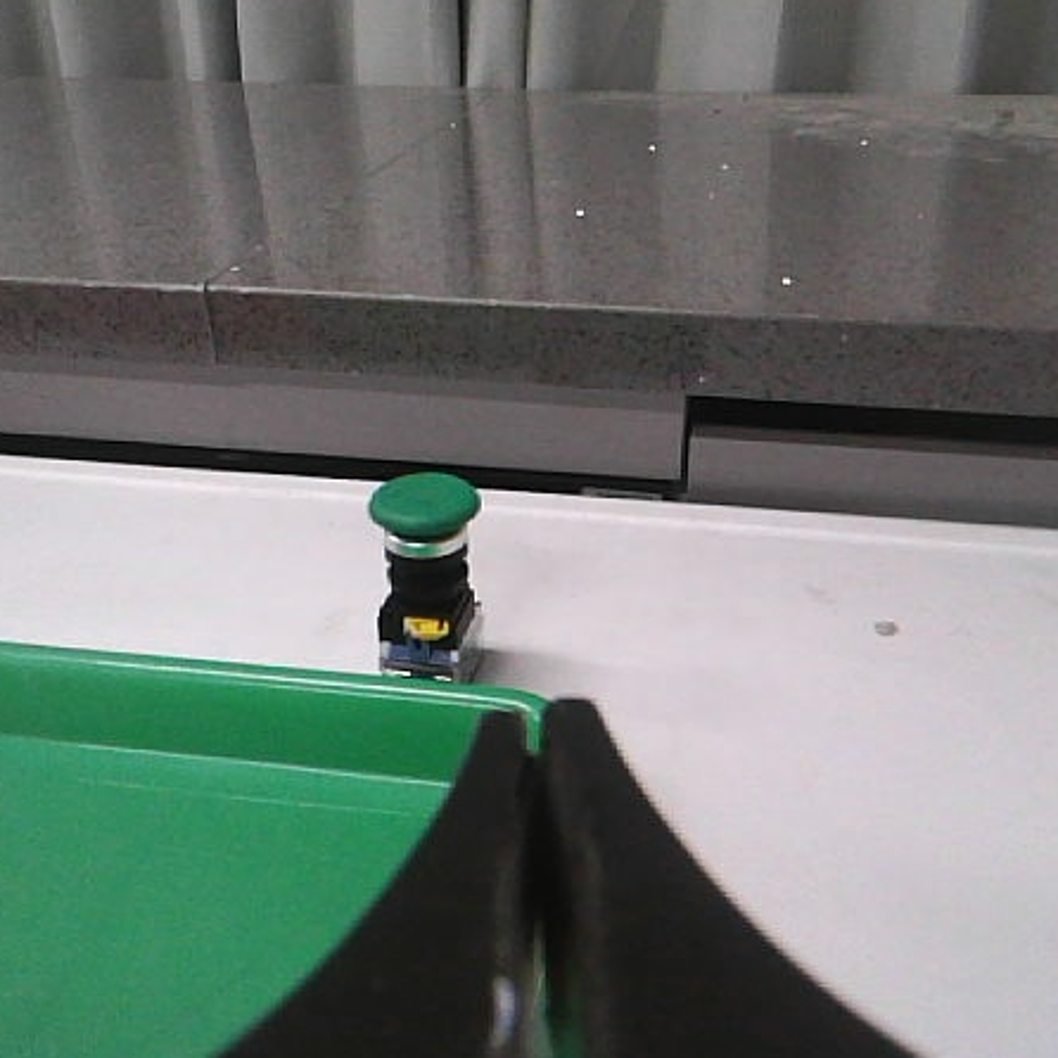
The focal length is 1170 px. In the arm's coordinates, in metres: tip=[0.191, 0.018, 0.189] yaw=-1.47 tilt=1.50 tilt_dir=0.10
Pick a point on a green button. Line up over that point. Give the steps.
Green button: at (425, 504)
Where the gripper would land: below the picture
Gap right in the picture: about -0.039 m
Gap up in the picture: about 0.264 m
Picture right, in the arm's axes = (cos(yaw), sin(yaw)) = (cos(-1.47), sin(-1.47)) = (0.101, -0.995)
Picture up, in the arm's axes = (-sin(yaw), cos(yaw)) = (0.995, 0.101)
Move = gap right * picture right + gap up * picture up = -0.039 * (0.101, -0.995) + 0.264 * (0.995, 0.101) = (0.259, 0.065) m
New position = tip + move = (0.191, 0.018) + (0.259, 0.065) = (0.450, 0.083) m
Length of the move = sqrt(0.259^2 + 0.065^2) = 0.267 m
Lined up before the move (within 0.02 m)? 0.267 >= 0.02, so no
